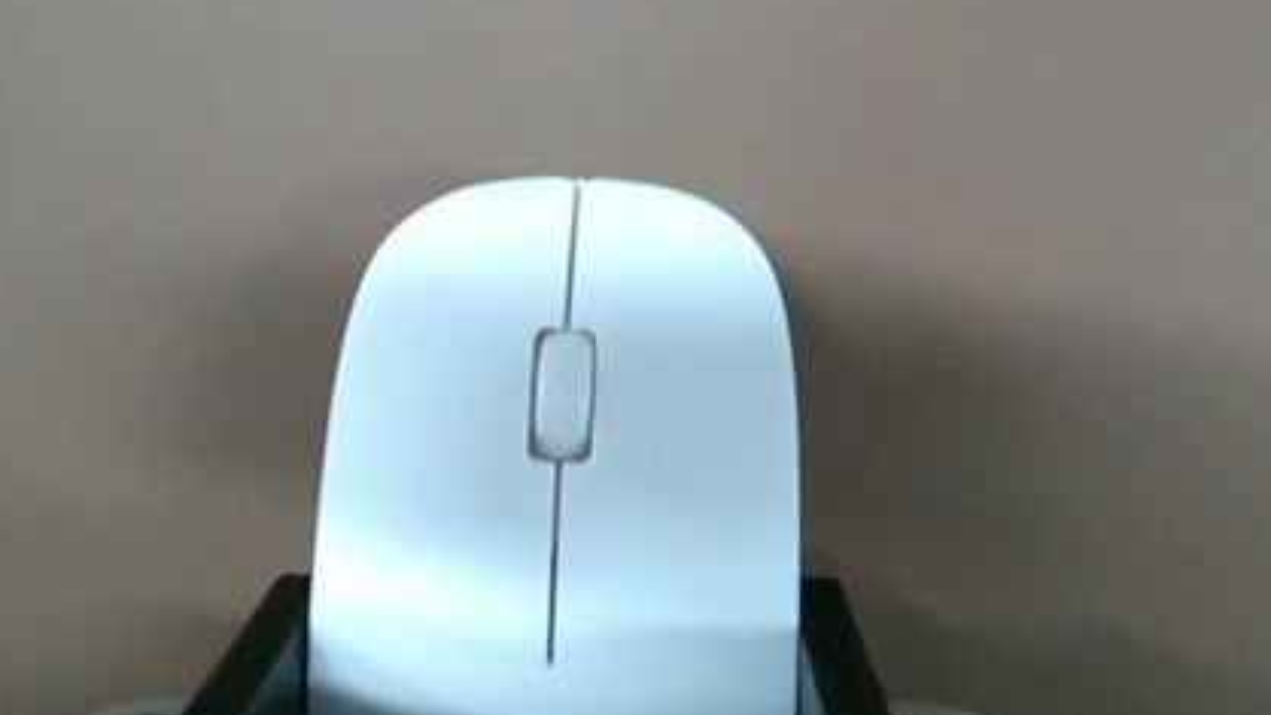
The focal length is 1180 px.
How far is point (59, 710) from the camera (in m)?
0.18
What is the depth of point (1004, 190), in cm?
17.5
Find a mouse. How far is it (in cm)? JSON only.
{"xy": [554, 573], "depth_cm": 13.5}
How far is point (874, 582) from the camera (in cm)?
17.8
